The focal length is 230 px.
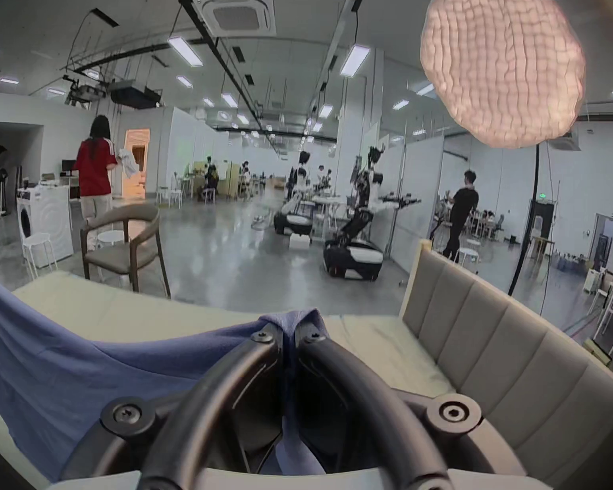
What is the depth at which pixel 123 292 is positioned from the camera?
2.750ft

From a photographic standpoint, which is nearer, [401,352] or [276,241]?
[401,352]

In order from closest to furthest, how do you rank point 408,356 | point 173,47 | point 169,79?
point 408,356 < point 173,47 < point 169,79

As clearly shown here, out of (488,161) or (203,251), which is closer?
(203,251)

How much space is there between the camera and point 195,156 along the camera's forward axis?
6413 millimetres

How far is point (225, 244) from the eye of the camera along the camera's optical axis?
3.235 metres

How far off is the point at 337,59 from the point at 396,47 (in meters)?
1.723

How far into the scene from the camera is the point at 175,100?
5635 mm

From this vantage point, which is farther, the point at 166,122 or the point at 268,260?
the point at 166,122

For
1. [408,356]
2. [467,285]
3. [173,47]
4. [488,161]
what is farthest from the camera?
[488,161]

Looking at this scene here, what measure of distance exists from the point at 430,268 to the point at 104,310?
1378 mm

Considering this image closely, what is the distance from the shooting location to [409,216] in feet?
9.369

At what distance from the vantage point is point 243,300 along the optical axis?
189.2 cm

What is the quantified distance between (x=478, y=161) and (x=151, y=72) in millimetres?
11224

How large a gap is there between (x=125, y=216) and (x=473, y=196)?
4.639m

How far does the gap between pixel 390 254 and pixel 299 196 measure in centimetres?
183.1

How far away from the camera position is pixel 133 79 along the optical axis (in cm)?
367.2

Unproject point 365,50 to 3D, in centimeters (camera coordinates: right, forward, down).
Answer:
(102.5, 268.5, -314.2)

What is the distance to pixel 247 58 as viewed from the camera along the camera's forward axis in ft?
17.138

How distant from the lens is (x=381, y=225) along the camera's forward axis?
12.307 feet

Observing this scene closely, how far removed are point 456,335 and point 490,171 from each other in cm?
804.0

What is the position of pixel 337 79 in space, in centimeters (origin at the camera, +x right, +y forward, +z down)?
(96.6, 536.8, -479.3)

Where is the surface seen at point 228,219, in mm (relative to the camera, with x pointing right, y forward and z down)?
(-1701, 4730, -551)
